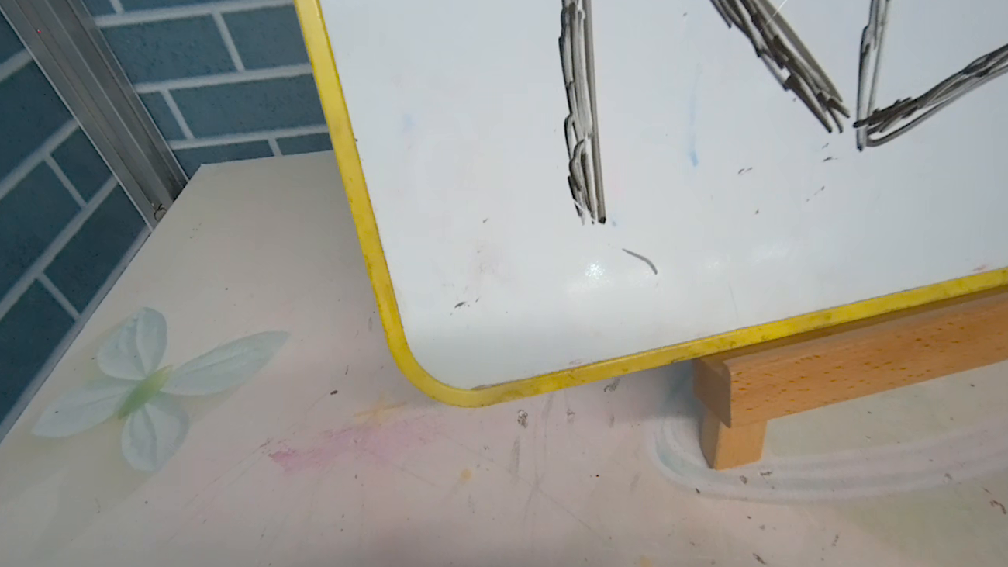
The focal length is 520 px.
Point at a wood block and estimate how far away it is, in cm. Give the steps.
Position in the image: (809, 371)
Endpoints: (985, 291), (1002, 359)
Span in pixels = sqrt((1002 - 985)^2 + (359 - 291)^2) = 70 px
Real span: about 2.1 cm
Depth = focal length * real span / span in pixels = 520 * 2.1 / 70 = 15.6 cm
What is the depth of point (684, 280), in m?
0.16
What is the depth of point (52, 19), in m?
0.34
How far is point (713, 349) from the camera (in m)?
0.17
